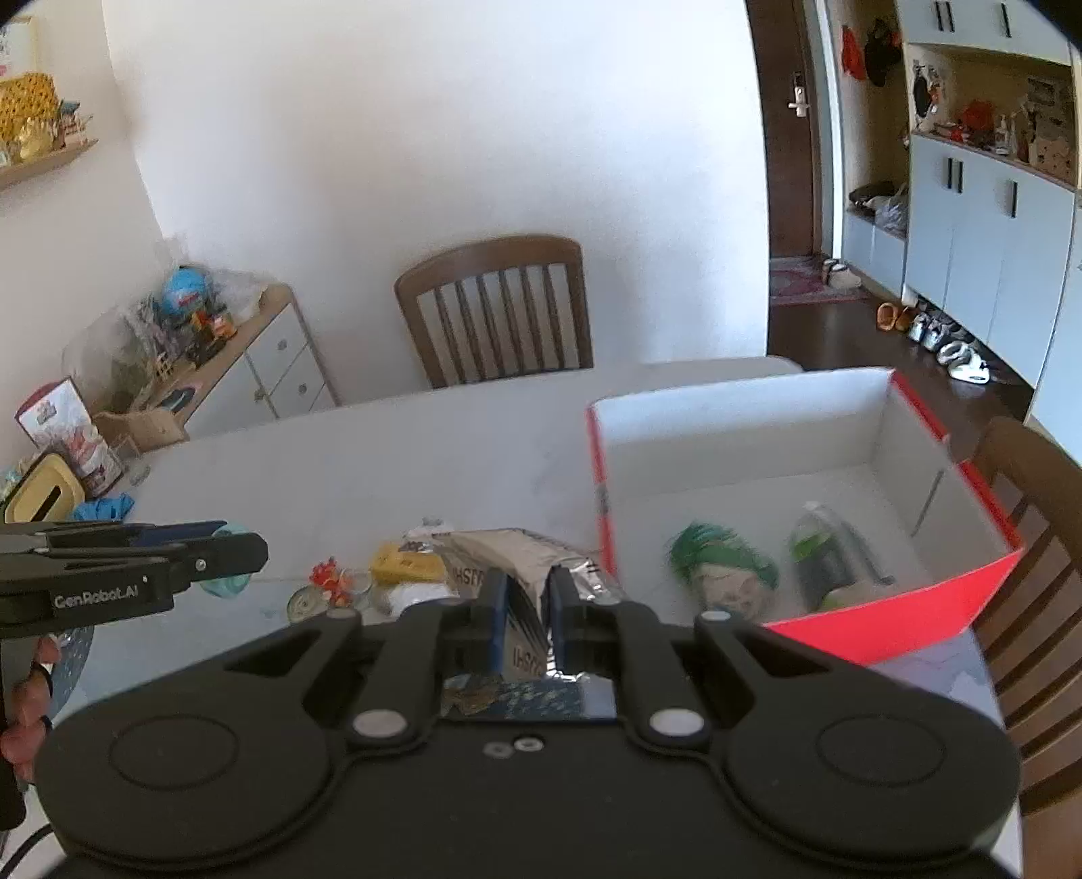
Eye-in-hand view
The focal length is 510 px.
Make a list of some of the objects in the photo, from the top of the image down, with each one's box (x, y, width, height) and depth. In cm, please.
1. white drawer cabinet: [843, 212, 62, 83], 208.6 cm
2. brown wooden chair: [395, 235, 198, 153], 120.6 cm
3. white drawer cabinet: [246, 305, 62, 86], 110.6 cm
4. white shoe: [921, 318, 27, 35], 168.2 cm
5. white shoe: [937, 341, 36, 27], 157.8 cm
6. white drawer cabinet: [270, 347, 55, 72], 119.5 cm
7. white drawer cabinet: [184, 357, 91, 82], 94.2 cm
8. red and white box: [588, 369, 435, 296], 41.7 cm
9. yellow package: [370, 542, 76, 44], 40.4 cm

